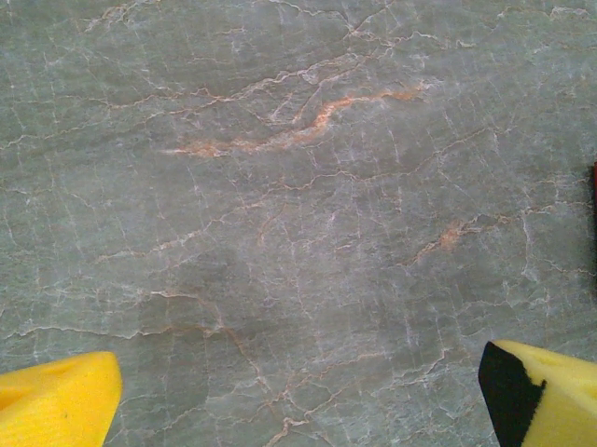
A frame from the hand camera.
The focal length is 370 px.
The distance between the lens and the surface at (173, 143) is 20.9 centimetres.
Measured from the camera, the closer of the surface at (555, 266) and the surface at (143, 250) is the surface at (143, 250).
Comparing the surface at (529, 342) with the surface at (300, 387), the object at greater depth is the surface at (529, 342).
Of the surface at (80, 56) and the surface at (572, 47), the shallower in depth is the surface at (80, 56).
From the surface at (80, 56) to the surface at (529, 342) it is 33.0 centimetres.
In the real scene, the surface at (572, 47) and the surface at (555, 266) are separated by 17.5 centimetres, point to point.
